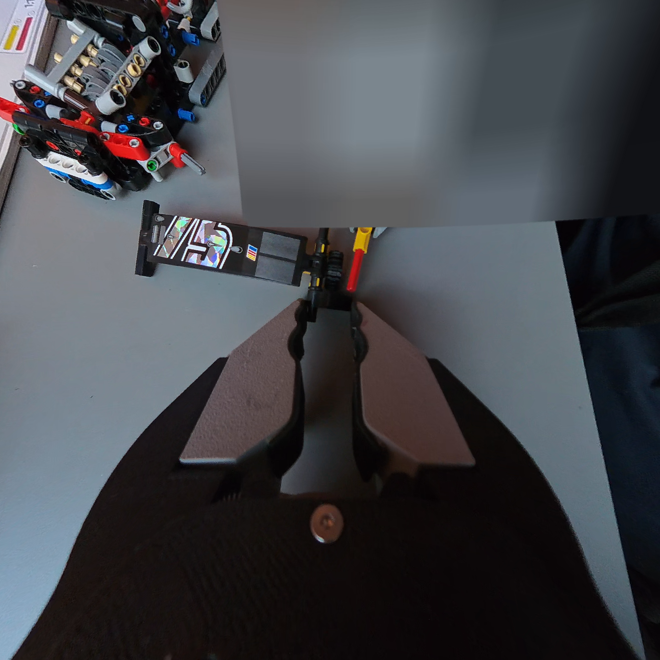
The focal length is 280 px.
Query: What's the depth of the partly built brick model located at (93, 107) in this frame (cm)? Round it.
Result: 15 centimetres.
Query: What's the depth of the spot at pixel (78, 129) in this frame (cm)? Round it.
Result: 14 centimetres.
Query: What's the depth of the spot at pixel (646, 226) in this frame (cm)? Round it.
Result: 17 centimetres.
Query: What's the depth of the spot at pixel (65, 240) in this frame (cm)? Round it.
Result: 16 centimetres.
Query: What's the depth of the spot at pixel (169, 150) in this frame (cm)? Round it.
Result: 16 centimetres.
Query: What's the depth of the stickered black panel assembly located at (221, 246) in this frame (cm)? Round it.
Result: 13 centimetres.
